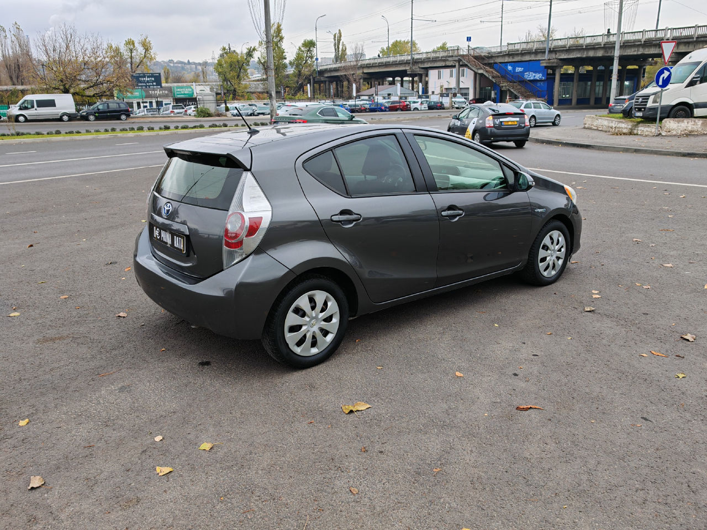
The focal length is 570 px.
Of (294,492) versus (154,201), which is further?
(154,201)

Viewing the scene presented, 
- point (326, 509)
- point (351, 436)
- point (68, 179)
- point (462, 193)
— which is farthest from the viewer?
point (68, 179)

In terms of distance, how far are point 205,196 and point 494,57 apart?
76051 mm

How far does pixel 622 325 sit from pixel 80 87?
60357 mm

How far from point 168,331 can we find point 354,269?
5.56 feet

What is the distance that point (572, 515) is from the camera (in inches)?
101

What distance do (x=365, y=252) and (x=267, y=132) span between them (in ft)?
4.04

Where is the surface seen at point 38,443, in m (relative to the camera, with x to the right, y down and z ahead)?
(-1.73, 0.98, 3.12)

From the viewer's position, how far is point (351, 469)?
2895mm

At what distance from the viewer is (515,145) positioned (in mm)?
21062

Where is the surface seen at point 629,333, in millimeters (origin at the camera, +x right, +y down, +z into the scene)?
(2167, 540, 4480)

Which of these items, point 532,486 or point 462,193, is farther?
point 462,193

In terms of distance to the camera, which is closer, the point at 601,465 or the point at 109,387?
the point at 601,465

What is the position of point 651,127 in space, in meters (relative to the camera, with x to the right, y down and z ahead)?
(11.30, -5.23, 21.64)

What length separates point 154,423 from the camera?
10.9ft

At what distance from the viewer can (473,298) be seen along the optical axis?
5297mm

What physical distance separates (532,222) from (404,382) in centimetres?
227

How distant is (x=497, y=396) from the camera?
3.57 m

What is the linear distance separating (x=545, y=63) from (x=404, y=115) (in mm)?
25753

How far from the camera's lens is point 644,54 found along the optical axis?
57.8m

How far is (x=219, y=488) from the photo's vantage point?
2756mm

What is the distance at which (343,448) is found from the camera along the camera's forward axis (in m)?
3.07

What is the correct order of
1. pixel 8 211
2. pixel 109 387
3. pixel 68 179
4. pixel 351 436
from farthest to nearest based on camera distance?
pixel 68 179
pixel 8 211
pixel 109 387
pixel 351 436
